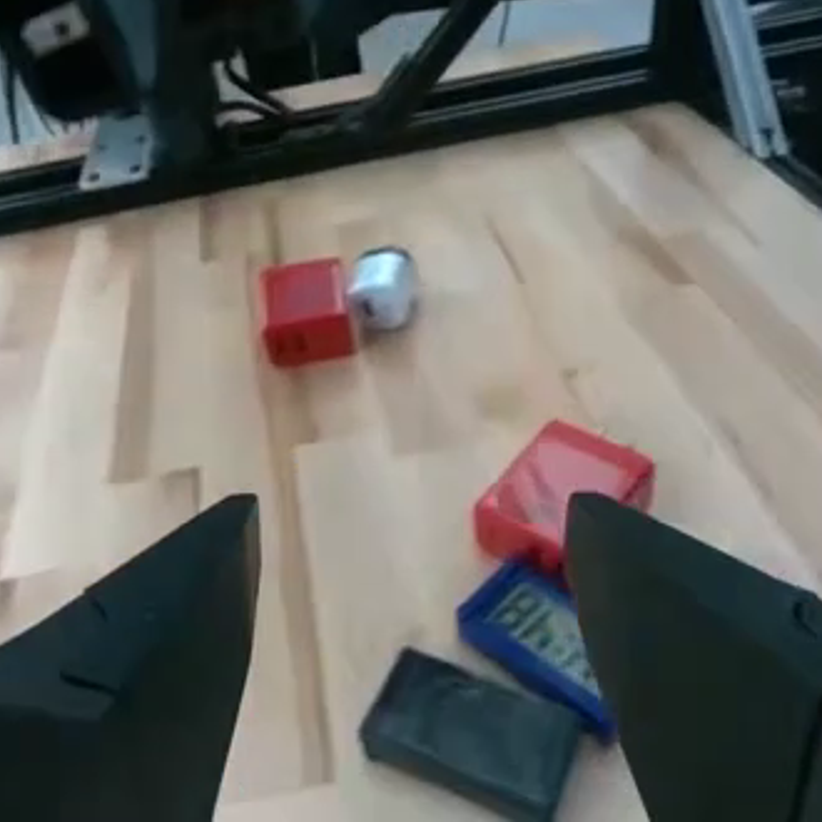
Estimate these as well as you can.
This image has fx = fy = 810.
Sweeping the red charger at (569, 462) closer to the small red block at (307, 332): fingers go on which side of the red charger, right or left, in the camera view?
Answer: Right
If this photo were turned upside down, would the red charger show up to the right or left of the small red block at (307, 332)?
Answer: Left
